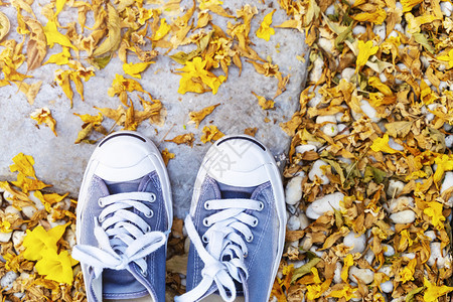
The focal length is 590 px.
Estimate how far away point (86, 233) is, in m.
0.688
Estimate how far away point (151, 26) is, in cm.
70.6
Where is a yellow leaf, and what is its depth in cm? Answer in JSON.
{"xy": [113, 33], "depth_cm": 69.6}
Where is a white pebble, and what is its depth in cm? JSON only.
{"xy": [324, 205], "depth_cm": 70.0}
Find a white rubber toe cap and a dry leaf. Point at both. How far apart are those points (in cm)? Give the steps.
White rubber toe cap: pixel (239, 161), depth ≈ 69.4 cm
Dry leaf: pixel (35, 44), depth ≈ 70.2 cm
Difference across the image ≈ 28.1 cm
Depth difference = 70.2 - 69.4 = 0.8 cm
Distance = sqrt(difference across the image^2 + depth difference^2) = sqrt(28.1^2 + 0.8^2) = 28.1 cm
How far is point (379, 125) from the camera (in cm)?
70.6
